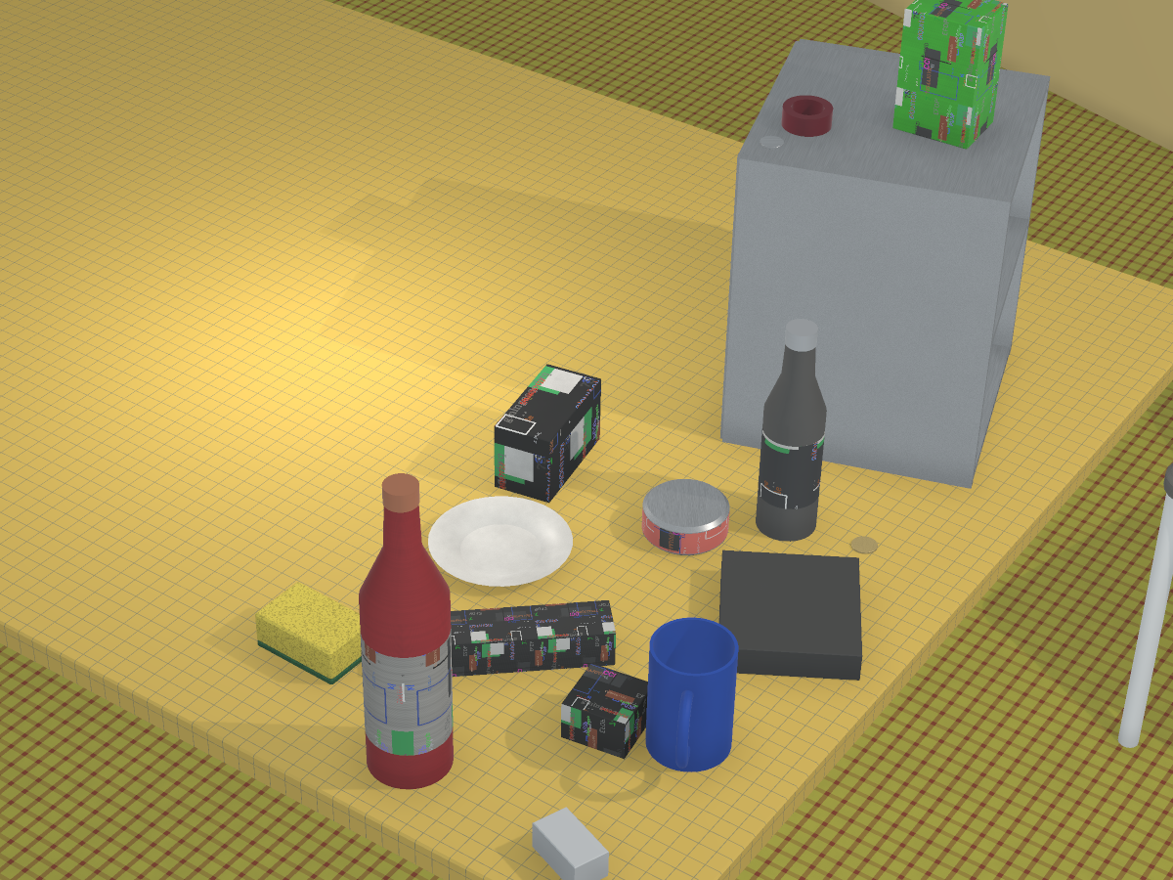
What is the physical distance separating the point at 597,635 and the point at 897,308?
17.68 inches

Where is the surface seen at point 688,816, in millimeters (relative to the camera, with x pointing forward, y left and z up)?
(2093, -87, -322)

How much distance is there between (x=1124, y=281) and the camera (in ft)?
9.175

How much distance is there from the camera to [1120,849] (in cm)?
323.6

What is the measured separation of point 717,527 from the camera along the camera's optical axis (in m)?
2.370

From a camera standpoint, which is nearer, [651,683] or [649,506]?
[651,683]

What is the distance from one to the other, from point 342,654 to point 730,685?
0.362 meters

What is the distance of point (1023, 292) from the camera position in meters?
2.773

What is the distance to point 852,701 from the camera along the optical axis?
2.215m

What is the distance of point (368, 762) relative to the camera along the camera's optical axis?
2129 millimetres

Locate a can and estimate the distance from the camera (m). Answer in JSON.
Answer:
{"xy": [685, 516], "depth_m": 2.373}

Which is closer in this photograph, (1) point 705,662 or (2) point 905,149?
(1) point 705,662

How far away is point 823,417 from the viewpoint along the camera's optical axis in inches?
91.79

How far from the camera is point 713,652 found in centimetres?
214.5

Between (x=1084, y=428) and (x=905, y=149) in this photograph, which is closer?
(x=905, y=149)

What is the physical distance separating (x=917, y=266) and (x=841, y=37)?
2.861 metres

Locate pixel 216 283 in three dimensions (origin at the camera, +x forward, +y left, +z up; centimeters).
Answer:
(276.0, 41.6, 17.7)

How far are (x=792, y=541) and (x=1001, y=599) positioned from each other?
132.1 cm
